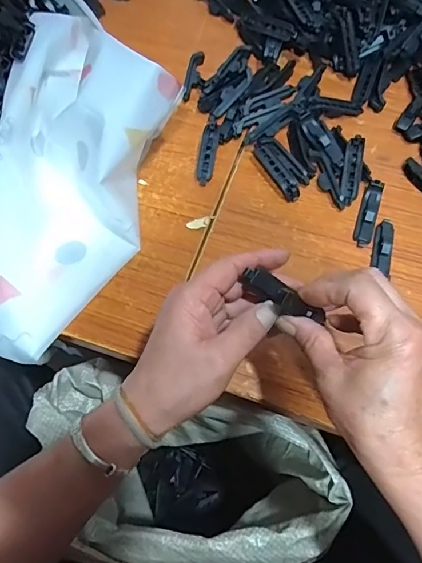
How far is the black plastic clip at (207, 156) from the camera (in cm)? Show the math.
Endpoints: (214, 120), (200, 184)
True size ≈ 7.3 cm
Size in the image = √((214 - 200)² + (184 - 120)²) = 66 px
Focal length ≈ 440 px
Distance from the camera = focal length · true size / size in the image = 440 · 7.3 / 66 = 48.7 cm
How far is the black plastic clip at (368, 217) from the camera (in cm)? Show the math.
Endpoints: (375, 180), (359, 246)
True size ≈ 7.1 cm
Size in the image = √((375 - 359)² + (246 - 180)²) = 68 px
Distance from the camera = focal length · true size / size in the image = 440 · 7.1 / 68 = 45.9 cm
